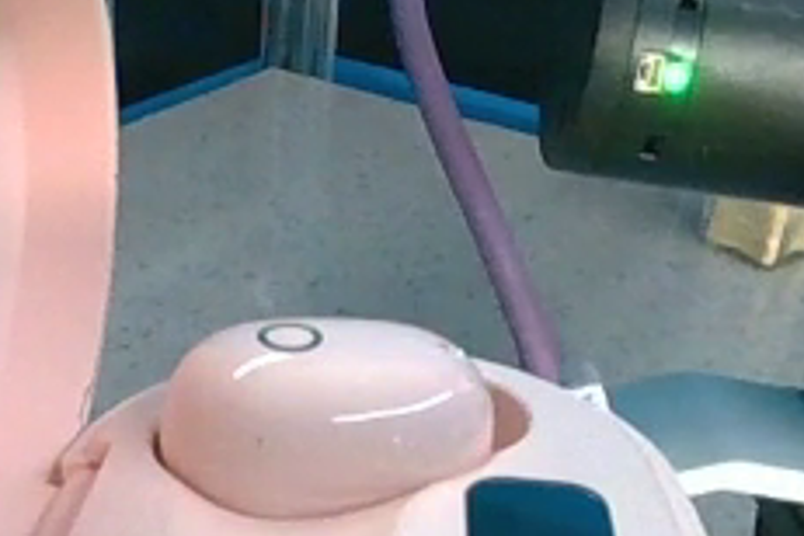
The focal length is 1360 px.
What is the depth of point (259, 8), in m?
0.897
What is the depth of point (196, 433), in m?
0.082
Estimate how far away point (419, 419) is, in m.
0.081
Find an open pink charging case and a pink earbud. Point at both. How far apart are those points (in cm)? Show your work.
Open pink charging case: at (130, 516), depth: about 7.8 cm
Pink earbud: at (304, 412), depth: about 8.0 cm
Gap in the image plane: about 1.1 cm
Depth gap = 8.0 - 7.8 = 0.2 cm
Straight-line distance = sqrt(gap in the image plane^2 + depth gap^2) = sqrt(1.1^2 + 0.2^2) = 1.1 cm
